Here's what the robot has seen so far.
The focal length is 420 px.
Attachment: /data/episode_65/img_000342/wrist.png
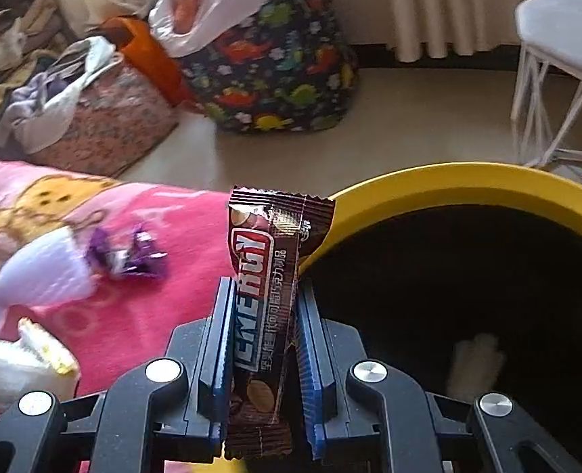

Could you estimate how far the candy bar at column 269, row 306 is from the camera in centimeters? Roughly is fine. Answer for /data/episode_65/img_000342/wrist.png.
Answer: 11
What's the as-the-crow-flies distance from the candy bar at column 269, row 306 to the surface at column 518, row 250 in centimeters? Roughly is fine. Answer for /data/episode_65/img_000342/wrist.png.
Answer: 21
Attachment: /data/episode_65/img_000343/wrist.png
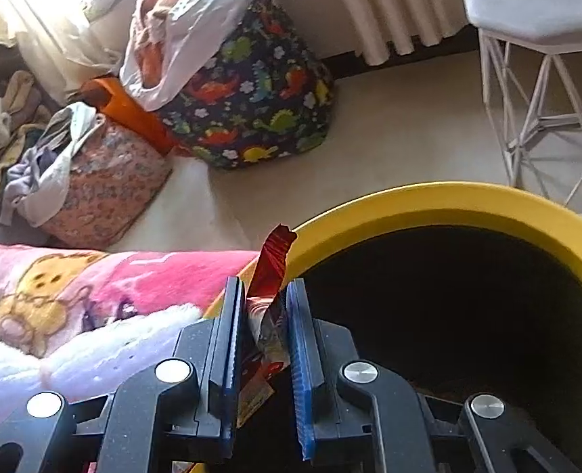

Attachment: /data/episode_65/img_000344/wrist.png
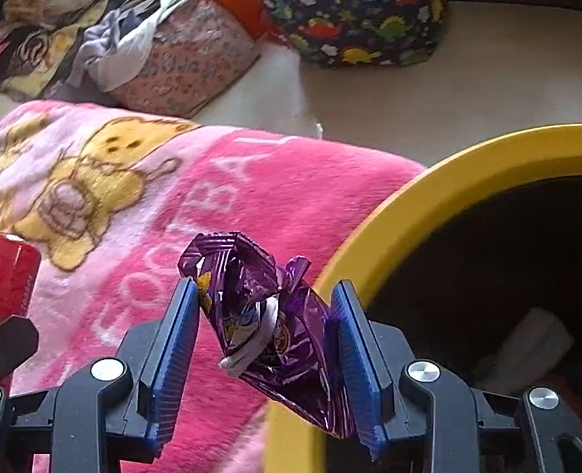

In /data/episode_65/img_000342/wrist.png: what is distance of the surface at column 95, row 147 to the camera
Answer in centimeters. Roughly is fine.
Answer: 129
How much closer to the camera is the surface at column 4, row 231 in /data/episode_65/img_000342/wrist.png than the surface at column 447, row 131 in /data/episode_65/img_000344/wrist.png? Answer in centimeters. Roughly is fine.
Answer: 51
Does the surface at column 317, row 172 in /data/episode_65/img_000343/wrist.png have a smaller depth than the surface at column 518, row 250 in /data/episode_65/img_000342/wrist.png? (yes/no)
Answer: No.
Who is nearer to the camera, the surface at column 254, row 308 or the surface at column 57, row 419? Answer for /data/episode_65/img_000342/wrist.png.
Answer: surface at column 57, row 419
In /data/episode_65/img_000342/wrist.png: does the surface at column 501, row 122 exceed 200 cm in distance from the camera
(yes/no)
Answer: No.
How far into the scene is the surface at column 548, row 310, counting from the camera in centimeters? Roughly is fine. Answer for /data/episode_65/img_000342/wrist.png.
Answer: 25
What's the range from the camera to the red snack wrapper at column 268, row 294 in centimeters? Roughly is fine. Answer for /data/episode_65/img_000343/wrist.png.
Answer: 12
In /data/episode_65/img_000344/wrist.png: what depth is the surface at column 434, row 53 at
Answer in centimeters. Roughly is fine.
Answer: 105
